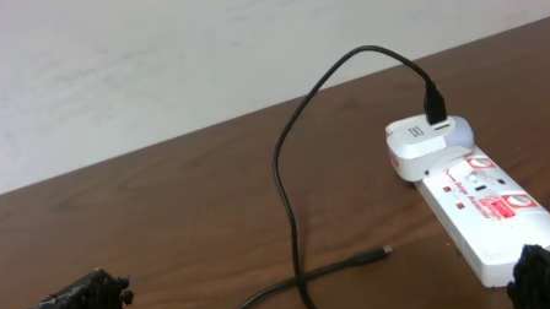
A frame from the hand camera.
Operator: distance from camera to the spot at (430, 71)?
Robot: Depth: 53.9 centimetres.
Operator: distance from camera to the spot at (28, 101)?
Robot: Depth: 59.0 centimetres.
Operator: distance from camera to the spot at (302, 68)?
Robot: Depth: 58.0 centimetres.
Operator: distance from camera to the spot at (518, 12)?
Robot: Depth: 55.4 centimetres.
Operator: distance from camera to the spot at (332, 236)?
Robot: Depth: 34.4 centimetres.
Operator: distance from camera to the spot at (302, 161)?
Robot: Depth: 45.7 centimetres.
